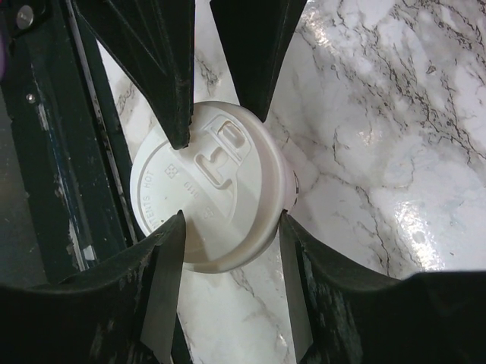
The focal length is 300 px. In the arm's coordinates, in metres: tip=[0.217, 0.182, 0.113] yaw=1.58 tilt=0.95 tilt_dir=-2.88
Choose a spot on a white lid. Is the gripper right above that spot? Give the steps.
White lid: at (230, 181)
Where the gripper would land: (232, 222)
Offset right in the picture: about 0.003 m
Offset up in the picture: about 0.020 m
Picture right, in the arm's axes = (cos(yaw), sin(yaw)) = (cos(1.58), sin(1.58)) = (-0.009, 1.000)
Picture up, in the arm's axes = (-sin(yaw), cos(yaw)) = (-1.000, -0.009)
Move = offset right * picture right + offset up * picture up = 0.003 * (-0.009, 1.000) + 0.020 * (-1.000, -0.009) = (-0.020, 0.003) m
Target = tip + move = (0.217, 0.182) + (-0.020, 0.003) = (0.197, 0.185) m
Distance to move = sqrt((-0.020)^2 + 0.003^2) = 0.02022 m
Lined up (within 0.02 m)? 0.02022 >= 0.02, so no
